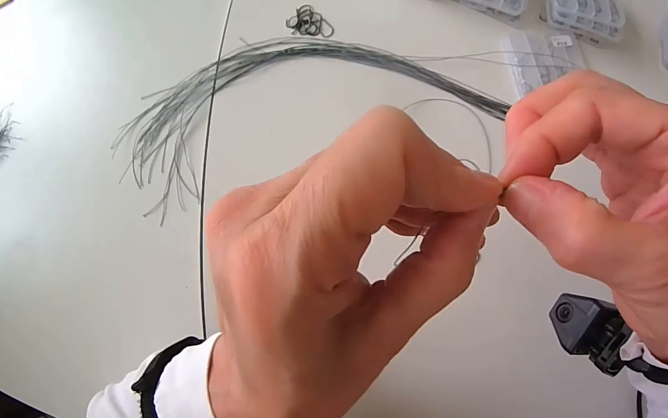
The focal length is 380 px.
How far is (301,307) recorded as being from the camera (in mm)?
77

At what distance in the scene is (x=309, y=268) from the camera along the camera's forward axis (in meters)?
0.074

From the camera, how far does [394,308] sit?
0.317ft

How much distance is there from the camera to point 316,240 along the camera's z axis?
74 millimetres

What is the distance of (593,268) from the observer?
0.258 feet

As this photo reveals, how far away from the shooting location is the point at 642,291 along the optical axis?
7.5cm

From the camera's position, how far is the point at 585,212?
0.078 meters

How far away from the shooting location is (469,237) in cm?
9.4

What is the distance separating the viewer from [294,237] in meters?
0.074
